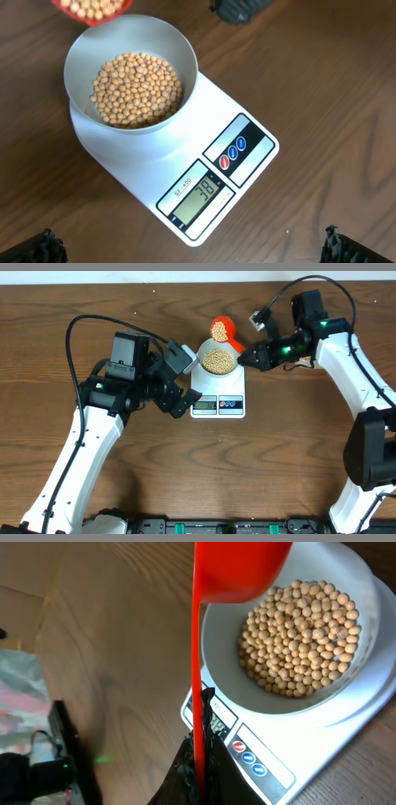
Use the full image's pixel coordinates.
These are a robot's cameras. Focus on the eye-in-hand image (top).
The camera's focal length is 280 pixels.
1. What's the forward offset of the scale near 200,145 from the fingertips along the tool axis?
Around 20.0 cm to go.
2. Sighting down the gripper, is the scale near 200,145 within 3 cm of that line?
no
